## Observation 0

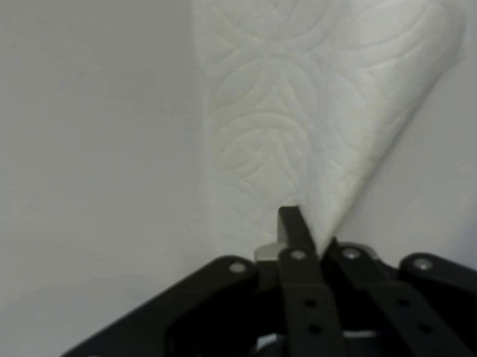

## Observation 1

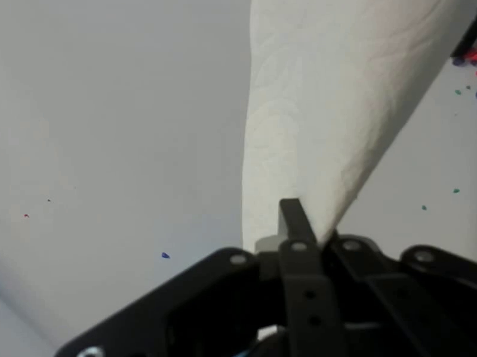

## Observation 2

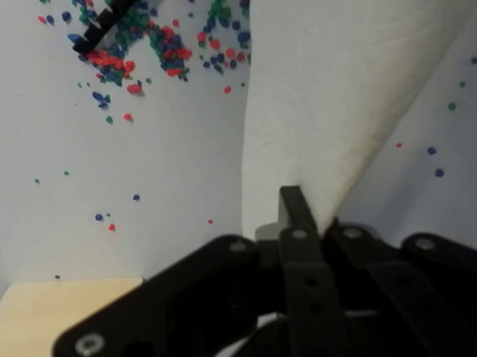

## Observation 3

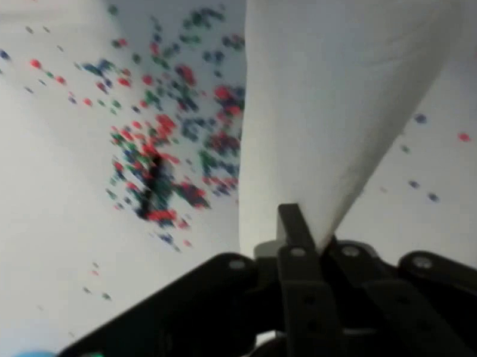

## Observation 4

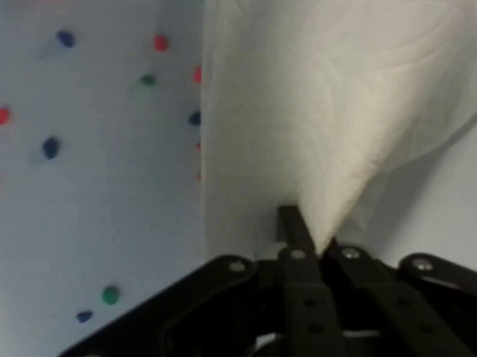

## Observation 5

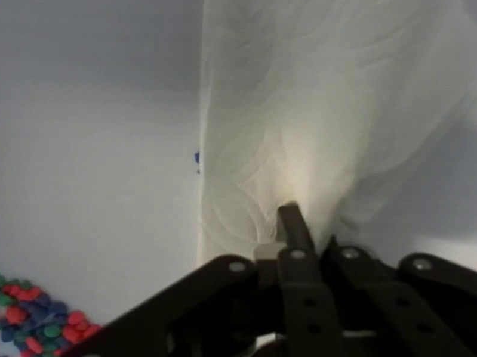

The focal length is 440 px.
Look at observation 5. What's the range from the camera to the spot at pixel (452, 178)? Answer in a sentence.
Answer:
From the lens, the spot at pixel (452, 178) is about 171 mm away.
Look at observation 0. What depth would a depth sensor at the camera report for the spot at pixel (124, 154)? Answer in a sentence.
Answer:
As far as I can tell, the spot at pixel (124, 154) is 180 mm from the camera.
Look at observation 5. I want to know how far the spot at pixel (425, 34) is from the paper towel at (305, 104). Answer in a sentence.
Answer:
The direct distance between the spot at pixel (425, 34) and the paper towel at (305, 104) works out to 47 mm.
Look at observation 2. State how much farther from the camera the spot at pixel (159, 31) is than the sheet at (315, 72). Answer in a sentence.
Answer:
The depth gap between the sheet at (315, 72) and the farther spot at pixel (159, 31) is 140 mm.
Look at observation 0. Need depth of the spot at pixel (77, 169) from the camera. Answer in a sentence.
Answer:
The estimated depth of the spot at pixel (77, 169) from the camera is 181 mm.
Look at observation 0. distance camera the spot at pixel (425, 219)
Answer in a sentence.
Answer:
From where the picture was taken, the spot at pixel (425, 219) is about 210 mm away.
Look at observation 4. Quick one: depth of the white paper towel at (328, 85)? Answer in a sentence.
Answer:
The camera sees the white paper towel at (328, 85) at a depth of 152 mm.
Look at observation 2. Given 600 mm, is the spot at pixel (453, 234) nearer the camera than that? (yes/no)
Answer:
Yes
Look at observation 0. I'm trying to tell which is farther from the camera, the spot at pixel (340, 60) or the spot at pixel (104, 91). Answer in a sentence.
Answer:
Of the pair the spot at pixel (340, 60) and the spot at pixel (104, 91), the one farther out is the spot at pixel (104, 91).
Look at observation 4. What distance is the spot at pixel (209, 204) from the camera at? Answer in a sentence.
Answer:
The spot at pixel (209, 204) appears at a camera distance of 164 mm.
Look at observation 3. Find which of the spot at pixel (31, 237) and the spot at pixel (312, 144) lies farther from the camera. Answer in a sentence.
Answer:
Comparing the spot at pixel (31, 237) with the spot at pixel (312, 144), the object at greater depth is the spot at pixel (31, 237).
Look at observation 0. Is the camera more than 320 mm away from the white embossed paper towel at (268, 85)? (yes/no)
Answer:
No
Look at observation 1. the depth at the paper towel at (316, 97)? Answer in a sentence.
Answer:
The range from the camera to the paper towel at (316, 97) is 154 mm.
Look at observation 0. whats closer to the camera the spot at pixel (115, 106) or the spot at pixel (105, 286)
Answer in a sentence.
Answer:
Between the spot at pixel (115, 106) and the spot at pixel (105, 286), the one that comes first in depth is the spot at pixel (115, 106).
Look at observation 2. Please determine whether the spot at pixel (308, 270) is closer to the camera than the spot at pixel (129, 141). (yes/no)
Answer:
Yes
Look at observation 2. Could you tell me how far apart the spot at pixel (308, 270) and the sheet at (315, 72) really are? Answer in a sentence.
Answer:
The direct distance between the spot at pixel (308, 270) and the sheet at (315, 72) works out to 75 mm.
